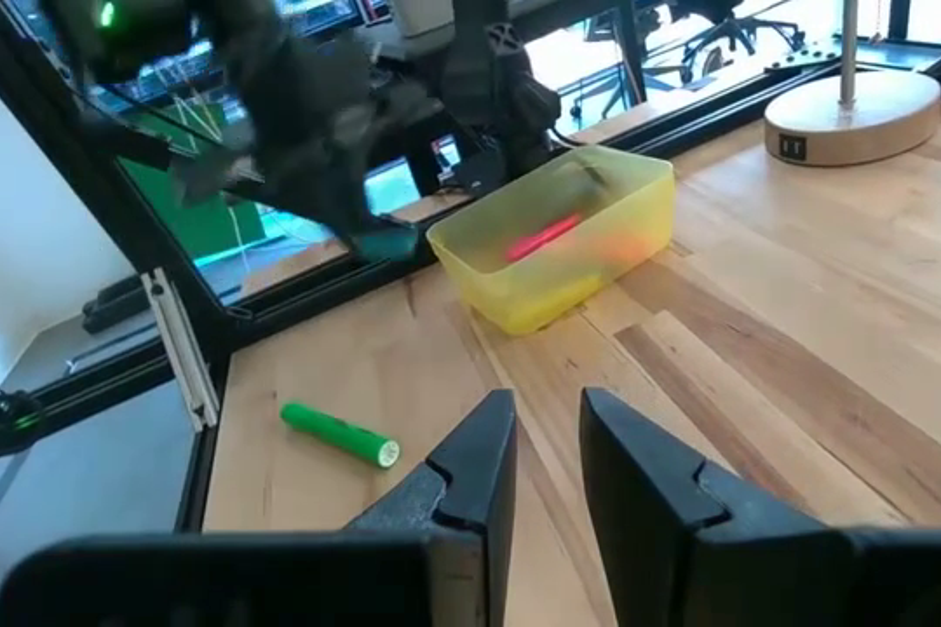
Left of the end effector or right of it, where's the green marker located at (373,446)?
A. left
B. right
A. left
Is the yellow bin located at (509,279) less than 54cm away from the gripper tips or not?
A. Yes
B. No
A. Yes
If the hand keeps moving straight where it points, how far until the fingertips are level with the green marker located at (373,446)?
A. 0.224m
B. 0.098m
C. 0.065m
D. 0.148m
A. 0.224m
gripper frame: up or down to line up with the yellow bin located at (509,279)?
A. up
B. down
B. down
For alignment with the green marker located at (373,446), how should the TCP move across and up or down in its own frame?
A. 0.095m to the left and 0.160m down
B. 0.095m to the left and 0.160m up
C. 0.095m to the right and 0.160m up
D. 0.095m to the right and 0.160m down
A. 0.095m to the left and 0.160m down
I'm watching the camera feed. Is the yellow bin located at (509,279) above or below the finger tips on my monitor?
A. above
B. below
A. above
